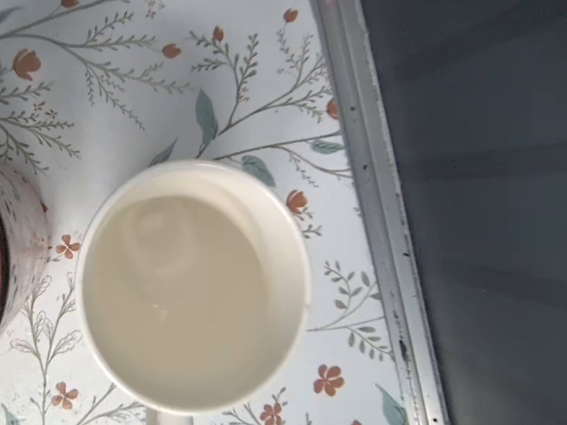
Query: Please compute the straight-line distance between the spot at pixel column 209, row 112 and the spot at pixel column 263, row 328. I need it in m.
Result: 0.121 m
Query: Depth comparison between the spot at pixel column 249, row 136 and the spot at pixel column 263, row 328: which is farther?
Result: the spot at pixel column 249, row 136
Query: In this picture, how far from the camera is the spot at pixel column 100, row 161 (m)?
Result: 0.247 m
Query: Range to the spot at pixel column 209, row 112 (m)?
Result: 0.267 m
